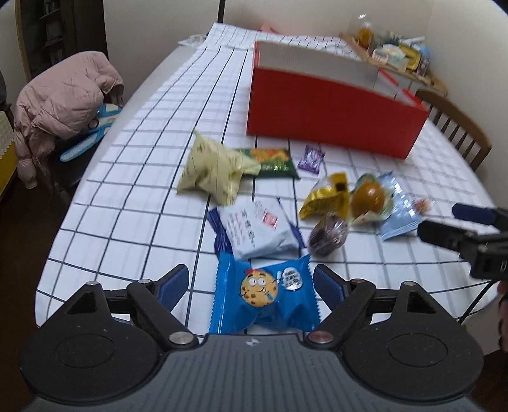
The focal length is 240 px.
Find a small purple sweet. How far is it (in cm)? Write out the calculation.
Pixel: (311, 158)
Edges: (302, 156), (322, 162)
Apparent span = sqrt((322 - 302)^2 + (162 - 156)^2) = 21 px
Real span: about 2.8 cm
Distance from the camera = focal length * real span / apparent span = 240 * 2.8 / 21 = 32.0 cm
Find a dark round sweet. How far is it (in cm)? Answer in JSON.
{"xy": [327, 238], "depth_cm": 20.0}
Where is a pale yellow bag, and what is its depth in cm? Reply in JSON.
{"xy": [212, 167], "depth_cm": 23.3}
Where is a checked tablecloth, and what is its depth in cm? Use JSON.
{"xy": [133, 196], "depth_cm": 24.4}
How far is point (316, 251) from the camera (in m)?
0.214
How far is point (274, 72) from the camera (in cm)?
25.5
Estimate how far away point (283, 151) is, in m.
0.302
